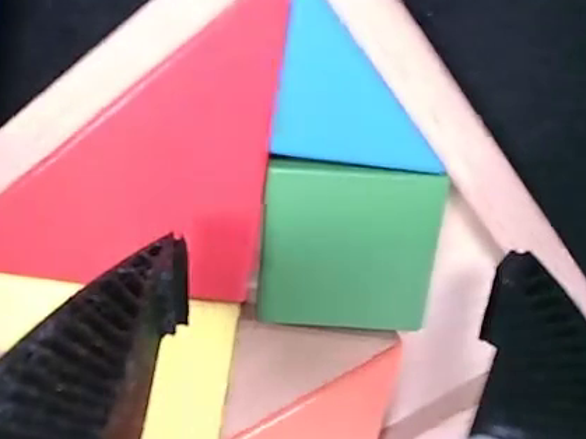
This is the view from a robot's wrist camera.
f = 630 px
Input: I'd like the distance from the camera to the yellow triangle near x=3, y=304.
[1] 540 mm
[2] 73 mm
[3] 142 mm
[4] 277 mm
Output: [3]
Input: Along the viewing direction, how far away is the green square?
[1] 133 mm
[2] 66 mm
Output: [1]
Input: Let me know whether the green square exceeds 20 mm in width.
[1] Yes
[2] No
Output: [1]
